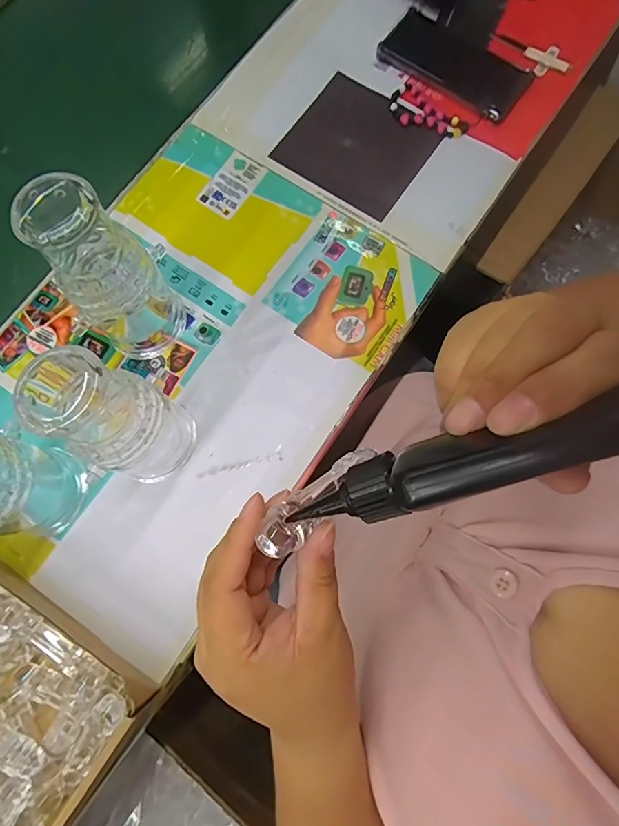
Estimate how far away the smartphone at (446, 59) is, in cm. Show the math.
Edges: (388, 33), (517, 102)
Real size across the line of sight ≈ 16.6 cm
Size in pixels = √((517 - 388)² + (102 - 33)²) = 146 px
Focal length ≈ 450 px
Depth = focal length · real size / size in pixels = 450 · 16.6 / 146 = 51.2 cm
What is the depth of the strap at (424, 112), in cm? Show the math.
Edges: (403, 82), (466, 134)
Real size across the line of sight ≈ 9.0 cm
Size in pixels = √((466 - 403)² + (134 - 82)²) = 82 px
Depth = focal length · real size / size in pixels = 450 · 9.0 / 82 = 49.4 cm
